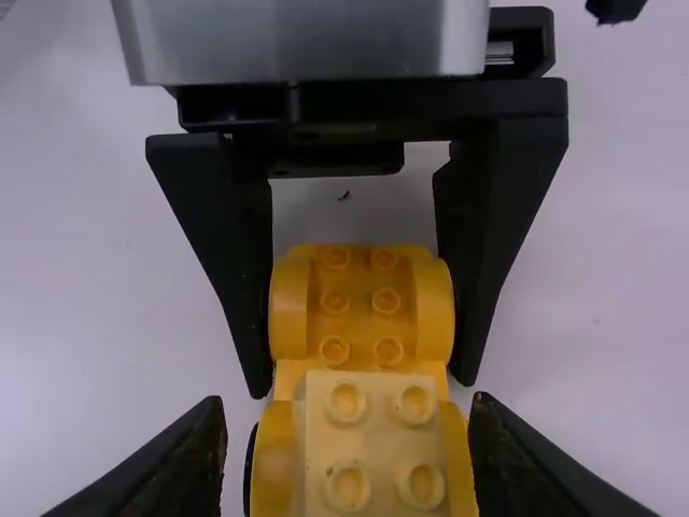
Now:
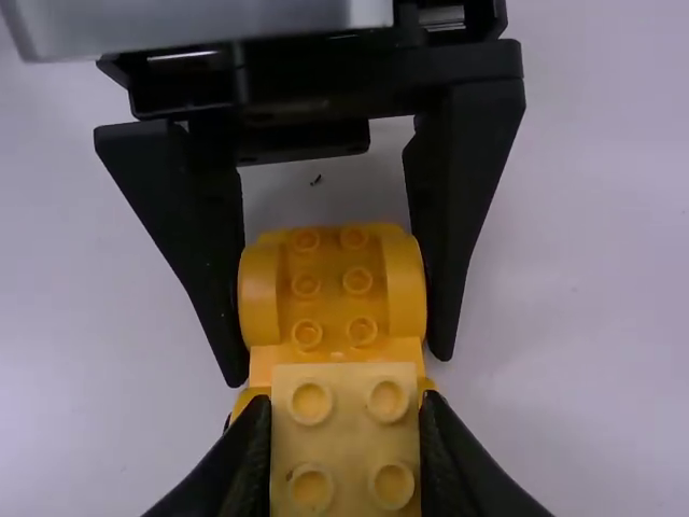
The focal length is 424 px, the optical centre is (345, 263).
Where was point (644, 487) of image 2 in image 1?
out of view
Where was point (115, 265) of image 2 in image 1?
[139, 268]
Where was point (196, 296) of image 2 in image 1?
[227, 308]
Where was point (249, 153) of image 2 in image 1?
[284, 167]
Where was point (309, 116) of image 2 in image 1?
[353, 138]
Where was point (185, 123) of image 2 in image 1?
[230, 136]
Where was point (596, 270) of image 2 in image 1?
[621, 307]
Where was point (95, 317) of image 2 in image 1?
[115, 319]
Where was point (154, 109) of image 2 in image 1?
[201, 120]
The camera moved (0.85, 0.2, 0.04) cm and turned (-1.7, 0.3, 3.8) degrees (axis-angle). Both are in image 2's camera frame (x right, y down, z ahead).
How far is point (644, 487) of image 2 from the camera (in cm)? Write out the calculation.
In image 1: out of view, so can't triangulate
Estimated depth ≈ 11.9 cm
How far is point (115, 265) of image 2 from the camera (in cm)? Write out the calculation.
In image 1: (139, 268)
Lens distortion: small
Corrected for the turn = (139, 268) rotated by (1.7, -0.3, -3.8) degrees = (137, 269)
Disparity in x = 137 - 115 = 22 px
Pixels from centre = 137 - 345 = -208 px
Depth = (focal length × move right - pixels from centre × move ahead) / disparity = (424 × 0.85 - (-208) × 0.04) / 22 = (360.4 - (-8.32)) / 22 = 368.72 / 22 = 16.8 cm
